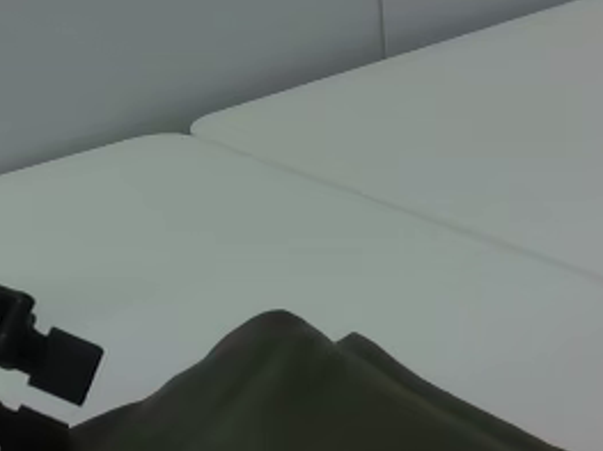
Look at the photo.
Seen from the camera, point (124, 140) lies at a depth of 0.854 meters.
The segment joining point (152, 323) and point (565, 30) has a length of 0.477 meters.
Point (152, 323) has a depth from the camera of 0.589 meters.
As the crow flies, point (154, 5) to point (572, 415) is 0.464 meters.
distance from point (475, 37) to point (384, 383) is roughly 0.522 meters
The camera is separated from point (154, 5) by 0.860 meters.
